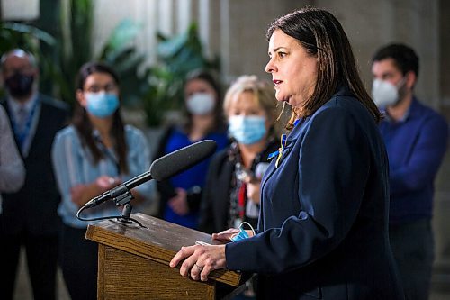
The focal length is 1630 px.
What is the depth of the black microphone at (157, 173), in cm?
452.3
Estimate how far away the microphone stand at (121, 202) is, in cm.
457.8
